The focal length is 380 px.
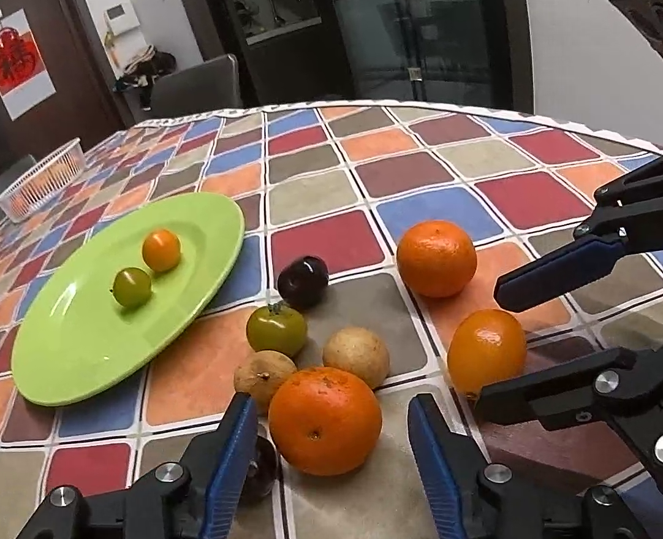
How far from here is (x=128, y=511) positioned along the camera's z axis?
0.057 metres

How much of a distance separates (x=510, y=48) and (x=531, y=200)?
3.159ft

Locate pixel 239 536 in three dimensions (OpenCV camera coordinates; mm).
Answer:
(-36, 101, 114)

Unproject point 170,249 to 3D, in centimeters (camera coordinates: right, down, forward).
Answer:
(-11.4, -1.6, 25.1)

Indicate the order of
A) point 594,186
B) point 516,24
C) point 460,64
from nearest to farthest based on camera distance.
point 594,186, point 516,24, point 460,64

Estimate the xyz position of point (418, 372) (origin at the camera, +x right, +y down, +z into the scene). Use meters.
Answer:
(0.038, 0.044, 0.156)

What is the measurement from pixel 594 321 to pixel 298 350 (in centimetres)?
14.5

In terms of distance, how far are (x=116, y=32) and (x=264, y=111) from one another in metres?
2.032

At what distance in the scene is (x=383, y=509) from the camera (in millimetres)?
114

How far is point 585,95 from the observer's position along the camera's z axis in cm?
80.6

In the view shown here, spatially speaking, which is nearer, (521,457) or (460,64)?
(521,457)

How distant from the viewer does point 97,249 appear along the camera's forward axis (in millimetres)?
306

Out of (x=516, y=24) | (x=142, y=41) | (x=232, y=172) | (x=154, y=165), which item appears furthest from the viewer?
(x=142, y=41)

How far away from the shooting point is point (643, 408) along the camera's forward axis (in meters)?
0.063

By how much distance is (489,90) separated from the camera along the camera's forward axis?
1.111 meters

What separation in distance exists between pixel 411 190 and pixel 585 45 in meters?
0.949

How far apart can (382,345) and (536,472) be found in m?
0.080

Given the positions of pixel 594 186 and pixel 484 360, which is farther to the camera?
pixel 594 186

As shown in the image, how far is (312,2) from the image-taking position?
2588 mm

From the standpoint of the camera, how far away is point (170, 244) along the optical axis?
0.251 meters

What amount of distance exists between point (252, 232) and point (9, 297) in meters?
0.350

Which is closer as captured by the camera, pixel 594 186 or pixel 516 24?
pixel 594 186

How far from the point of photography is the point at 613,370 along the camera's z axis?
75mm
